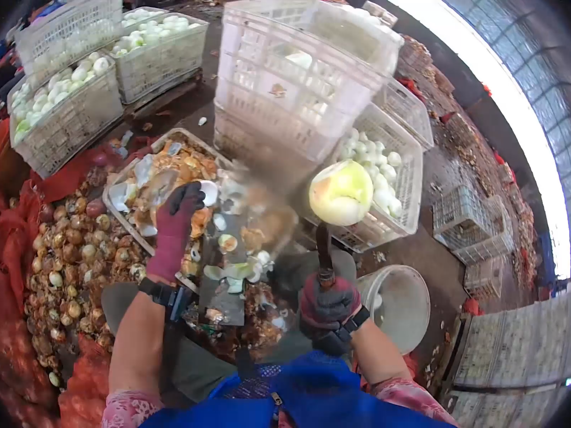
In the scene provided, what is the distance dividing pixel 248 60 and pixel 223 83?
10.6cm

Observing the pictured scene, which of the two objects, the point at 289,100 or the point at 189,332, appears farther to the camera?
the point at 189,332

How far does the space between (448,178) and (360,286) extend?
1.608 m

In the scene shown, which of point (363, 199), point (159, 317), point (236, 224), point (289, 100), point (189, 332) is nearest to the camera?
point (363, 199)

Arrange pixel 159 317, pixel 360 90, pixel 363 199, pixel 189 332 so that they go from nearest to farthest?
pixel 363 199
pixel 159 317
pixel 360 90
pixel 189 332

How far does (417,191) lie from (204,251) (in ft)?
2.345

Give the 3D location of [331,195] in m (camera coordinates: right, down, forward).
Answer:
(0.048, -0.019, 0.223)

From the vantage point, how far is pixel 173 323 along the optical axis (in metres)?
0.670

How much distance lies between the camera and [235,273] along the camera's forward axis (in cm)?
49.5

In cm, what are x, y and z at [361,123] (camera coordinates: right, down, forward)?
(34.0, -40.5, 87.7)

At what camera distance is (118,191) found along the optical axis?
1.600ft

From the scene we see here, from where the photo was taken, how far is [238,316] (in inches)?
18.56

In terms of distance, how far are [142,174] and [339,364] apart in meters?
0.698

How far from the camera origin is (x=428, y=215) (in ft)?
4.159

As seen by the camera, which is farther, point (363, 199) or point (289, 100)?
point (289, 100)

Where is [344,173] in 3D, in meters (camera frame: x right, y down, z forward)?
(0.063, -0.043, 0.227)

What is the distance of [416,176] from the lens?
743 mm

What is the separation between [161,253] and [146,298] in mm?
77

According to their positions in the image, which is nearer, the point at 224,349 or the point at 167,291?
the point at 167,291

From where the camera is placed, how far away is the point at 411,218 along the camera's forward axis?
0.637m

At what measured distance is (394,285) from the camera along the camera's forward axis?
790 mm

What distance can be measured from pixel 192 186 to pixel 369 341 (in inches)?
16.07

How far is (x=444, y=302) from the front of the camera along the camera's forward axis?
1040 mm
